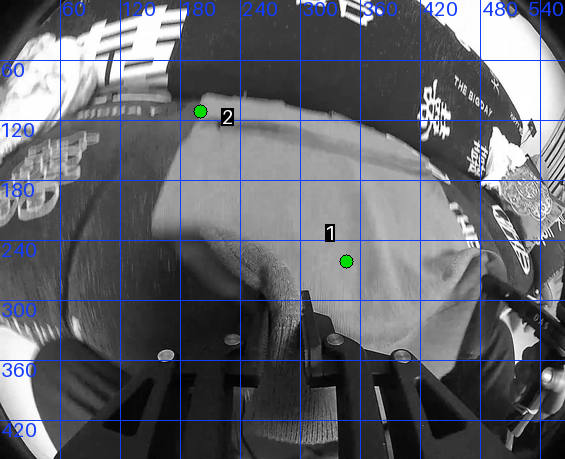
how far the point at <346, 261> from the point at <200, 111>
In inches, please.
11.7 in.

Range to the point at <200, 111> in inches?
10.7 in.

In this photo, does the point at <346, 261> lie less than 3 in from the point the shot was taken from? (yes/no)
No.

